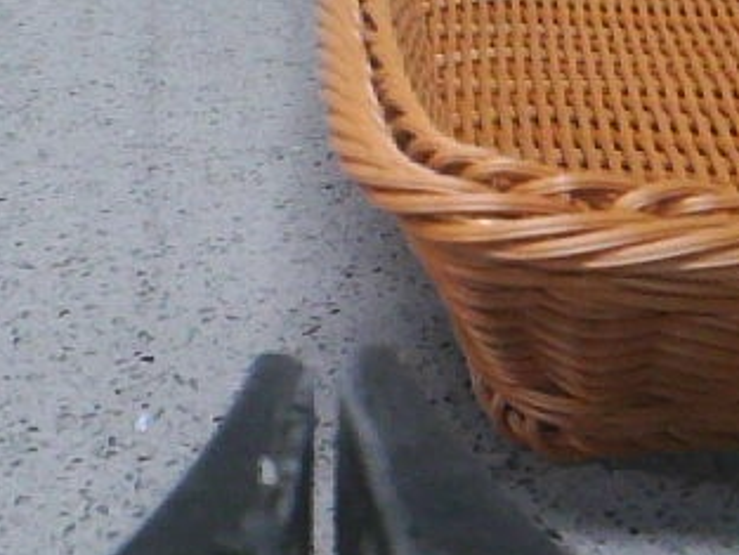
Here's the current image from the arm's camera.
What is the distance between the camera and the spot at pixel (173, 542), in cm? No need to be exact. 8
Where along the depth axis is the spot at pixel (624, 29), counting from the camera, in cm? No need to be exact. 38
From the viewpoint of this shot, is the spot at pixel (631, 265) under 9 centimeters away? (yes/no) no
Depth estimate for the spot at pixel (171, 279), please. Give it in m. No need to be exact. 0.26
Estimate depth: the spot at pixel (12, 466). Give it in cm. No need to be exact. 21
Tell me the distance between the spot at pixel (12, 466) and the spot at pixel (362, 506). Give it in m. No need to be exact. 0.13
